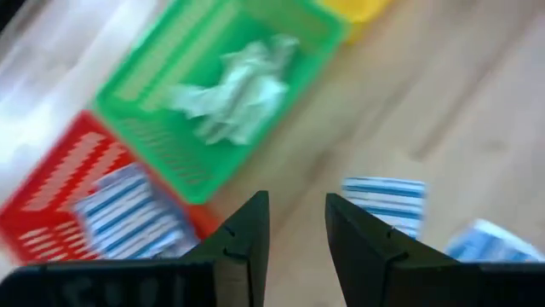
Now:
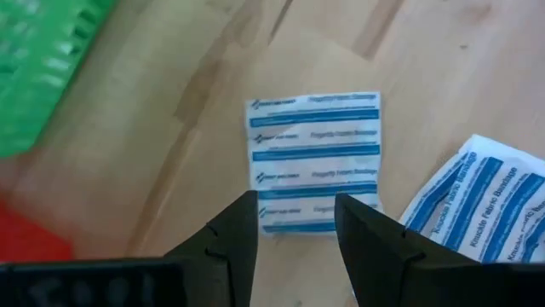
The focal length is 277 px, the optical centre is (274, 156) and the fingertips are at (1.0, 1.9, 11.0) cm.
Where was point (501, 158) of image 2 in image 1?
[497, 236]
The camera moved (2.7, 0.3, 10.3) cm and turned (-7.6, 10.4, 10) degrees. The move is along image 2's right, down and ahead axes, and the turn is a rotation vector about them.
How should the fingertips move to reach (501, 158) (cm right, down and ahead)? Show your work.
In image 1: (497, 236)
Lens distortion: small
Without the rotation = (497, 236) rotated by (7.6, -10.4, -10) degrees = (427, 160)
Shift in x = 427 - 501 = -74 px
Pixels from centre = 427 - 274 = 153 px
Depth = (focal length * move right - pixels from centre * move ahead) / shift = (277 * 2.7 - 153 * 10.3) / (-74) = (747.9 - 1575.9) / (-74) = -828 / (-74) = 11.2 cm
Right of the camera = (x - centre x) * depth / focal length = (501 - 274) * 11.2 / 277 = 9.2 cm
Down from the camera = (y - centre y) * depth / focal length = (158 - 156) * 11.2 / 277 = 0.1 cm
Offset = (right, down, depth) - fingertips = (9.2, 0.1, 11.2) - (1.0, 1.9, 11.0) = (8.2, -1.8, 0.2) cm
Between the fingers? no
